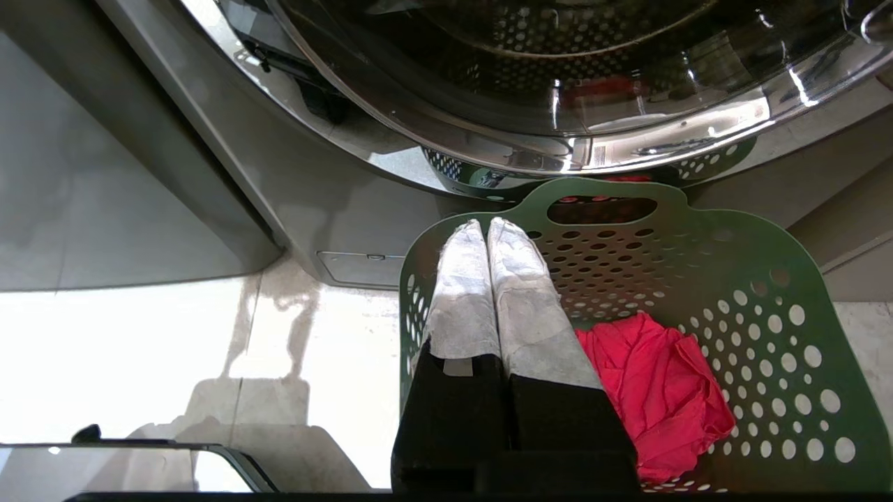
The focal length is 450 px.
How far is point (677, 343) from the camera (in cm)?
55.0
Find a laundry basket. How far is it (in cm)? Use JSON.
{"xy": [698, 278], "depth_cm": 50.4}
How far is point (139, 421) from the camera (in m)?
0.653
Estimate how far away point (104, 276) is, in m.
0.712
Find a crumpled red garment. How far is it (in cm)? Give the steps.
Pixel: (656, 390)
Opposite edges: (629, 317), (695, 466)
Size in pixels = sqrt((695 - 629)**2 + (466 - 317)**2) = 163 px
True size ~ 19.3 cm
Depth = focal length * true size / size in pixels = 450 * 19.3 / 163 = 53.3 cm
